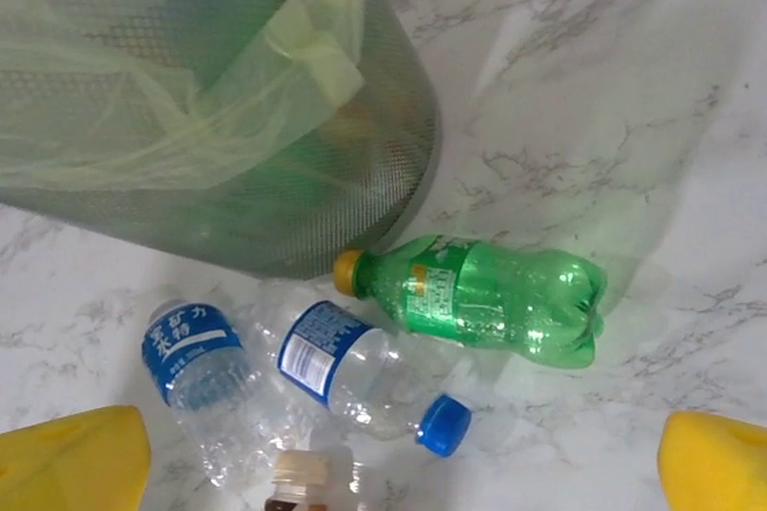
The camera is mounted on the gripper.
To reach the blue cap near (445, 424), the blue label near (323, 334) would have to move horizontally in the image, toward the right.
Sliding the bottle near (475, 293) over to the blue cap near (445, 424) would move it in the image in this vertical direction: down.
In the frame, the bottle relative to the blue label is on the right.
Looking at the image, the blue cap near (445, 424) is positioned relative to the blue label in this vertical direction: down.
